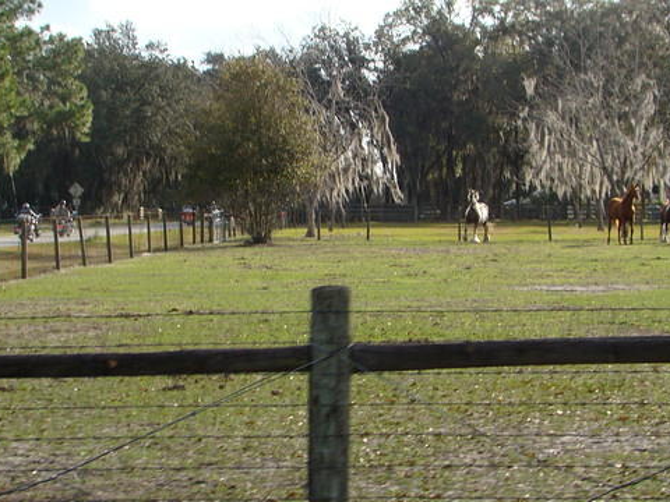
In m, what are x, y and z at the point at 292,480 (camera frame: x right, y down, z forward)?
(-0.25, 1.36, 6.48)

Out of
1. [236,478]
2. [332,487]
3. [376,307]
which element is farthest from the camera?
[376,307]

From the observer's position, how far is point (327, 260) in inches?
1205

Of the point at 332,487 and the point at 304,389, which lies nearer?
the point at 332,487

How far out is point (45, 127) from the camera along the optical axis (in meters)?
65.4

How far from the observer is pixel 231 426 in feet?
26.1

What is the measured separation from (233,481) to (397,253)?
2816 centimetres

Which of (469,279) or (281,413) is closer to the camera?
(281,413)

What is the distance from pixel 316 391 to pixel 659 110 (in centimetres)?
6854

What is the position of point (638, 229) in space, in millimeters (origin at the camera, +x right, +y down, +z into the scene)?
(16245, -1158, 58386)

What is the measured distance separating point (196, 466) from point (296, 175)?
1429 inches

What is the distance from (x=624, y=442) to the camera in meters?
7.19

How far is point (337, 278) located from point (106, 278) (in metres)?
4.95

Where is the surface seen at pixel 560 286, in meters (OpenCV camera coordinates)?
(4.08, 0.64, 19.78)

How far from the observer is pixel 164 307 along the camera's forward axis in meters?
16.6

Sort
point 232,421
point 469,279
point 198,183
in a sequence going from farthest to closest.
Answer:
point 198,183
point 469,279
point 232,421

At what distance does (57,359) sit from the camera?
494cm

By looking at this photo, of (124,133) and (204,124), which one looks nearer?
(204,124)

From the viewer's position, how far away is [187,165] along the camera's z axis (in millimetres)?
44281

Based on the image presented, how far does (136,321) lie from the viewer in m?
14.2

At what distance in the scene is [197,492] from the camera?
6.20 m

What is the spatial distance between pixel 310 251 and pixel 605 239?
1400cm

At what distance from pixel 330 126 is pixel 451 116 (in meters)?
28.1
